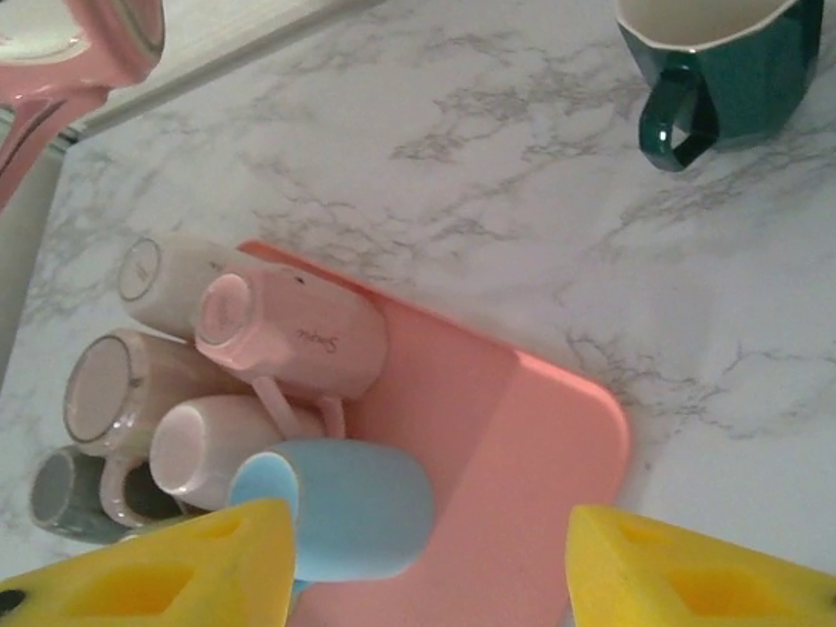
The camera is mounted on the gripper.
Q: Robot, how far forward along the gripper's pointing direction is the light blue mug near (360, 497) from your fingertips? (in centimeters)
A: The fingertips would draw even with the light blue mug near (360, 497) after a forward move of 18.1 centimeters.
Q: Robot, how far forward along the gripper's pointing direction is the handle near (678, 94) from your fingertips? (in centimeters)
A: The fingertips would draw even with the handle near (678, 94) after a forward move of 21.1 centimeters.
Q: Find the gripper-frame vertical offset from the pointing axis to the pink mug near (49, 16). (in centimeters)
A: The up/down move of the end effector in its own frame that lines it up with the pink mug near (49, 16) is 7.3 centimeters up.
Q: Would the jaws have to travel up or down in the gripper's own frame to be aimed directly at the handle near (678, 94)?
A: In the gripper's own frame, the vertical direction toward the handle near (678, 94) is up.
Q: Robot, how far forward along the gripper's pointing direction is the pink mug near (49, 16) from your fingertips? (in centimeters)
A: The fingertips would draw even with the pink mug near (49, 16) after a forward move of 7.3 centimeters.
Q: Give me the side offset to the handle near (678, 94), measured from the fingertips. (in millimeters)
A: With respect to the gripper tips, the lateral displacement of the handle near (678, 94) is 109 millimeters right.
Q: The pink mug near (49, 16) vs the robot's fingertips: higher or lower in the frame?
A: In the frame, the pink mug near (49, 16) appears higher than the robot's fingertips.
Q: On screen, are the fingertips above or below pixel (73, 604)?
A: In the frame, the fingertips are above pixel (73, 604).
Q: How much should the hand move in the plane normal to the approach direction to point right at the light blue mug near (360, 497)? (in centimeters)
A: Aligning the claw with the light blue mug near (360, 497) in the gripper frame takes 3.8 centimeters left and 16.1 centimeters down.
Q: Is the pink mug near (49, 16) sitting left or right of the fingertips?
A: For alignment with the pink mug near (49, 16), the direction of travel is left.
